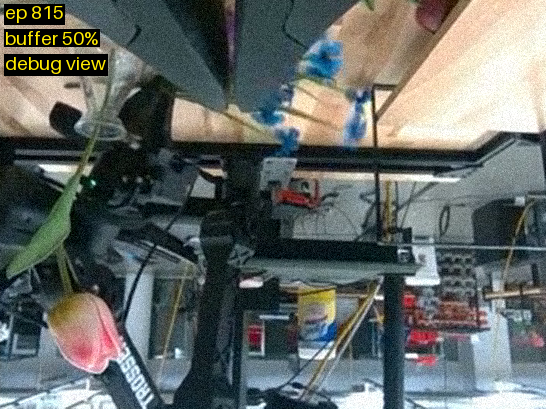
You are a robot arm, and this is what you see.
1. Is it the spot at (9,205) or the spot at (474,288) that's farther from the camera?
the spot at (474,288)
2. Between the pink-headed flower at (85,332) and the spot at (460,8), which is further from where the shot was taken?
the pink-headed flower at (85,332)
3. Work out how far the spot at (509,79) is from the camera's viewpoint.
49.9cm
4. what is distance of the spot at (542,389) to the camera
464.0cm
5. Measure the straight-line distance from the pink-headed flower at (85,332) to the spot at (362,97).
46.3cm
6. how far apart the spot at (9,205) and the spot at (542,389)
527.4cm
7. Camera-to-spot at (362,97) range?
69.6cm
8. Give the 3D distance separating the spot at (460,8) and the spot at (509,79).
14.3cm
